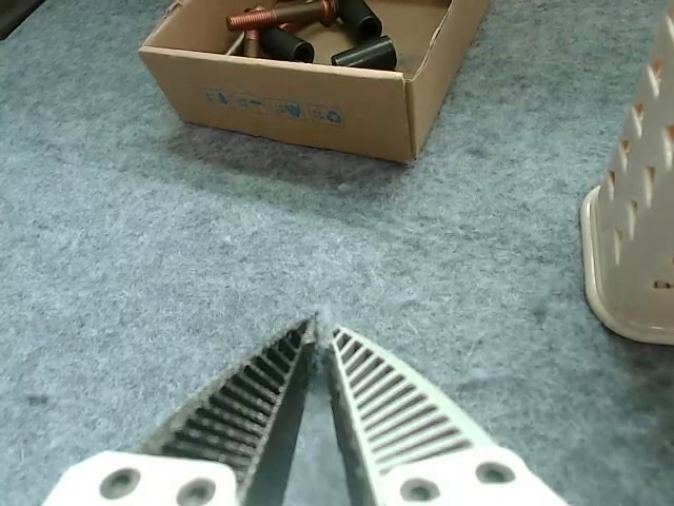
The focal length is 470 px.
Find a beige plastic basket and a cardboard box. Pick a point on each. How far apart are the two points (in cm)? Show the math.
Beige plastic basket: at (628, 211), depth ≈ 15.4 cm
Cardboard box: at (373, 113), depth ≈ 21.5 cm
Gap across the image ≈ 9.2 cm
Depth gap = 21.5 - 15.4 = 6.1 cm
Straight-line distance = sqrt(gap across the image^2 + depth gap^2) = sqrt(9.2^2 + 6.1^2) = 11.0 cm
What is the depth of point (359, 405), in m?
0.098
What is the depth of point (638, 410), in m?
0.159
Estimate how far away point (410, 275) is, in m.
0.203
